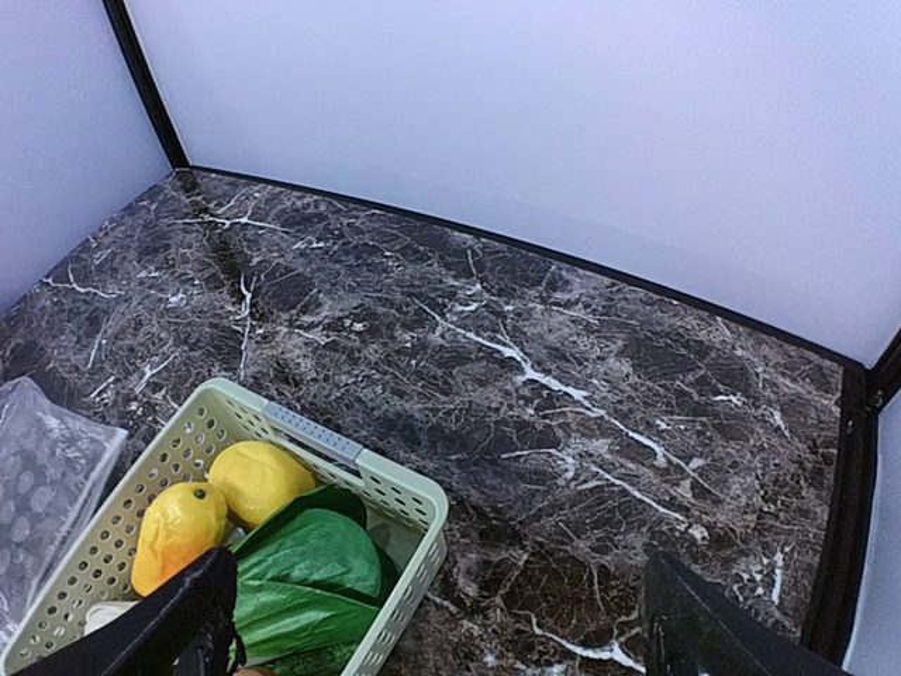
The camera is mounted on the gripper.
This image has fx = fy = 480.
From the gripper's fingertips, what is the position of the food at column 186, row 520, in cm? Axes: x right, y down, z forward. (-15.5, 5.9, 16.2)
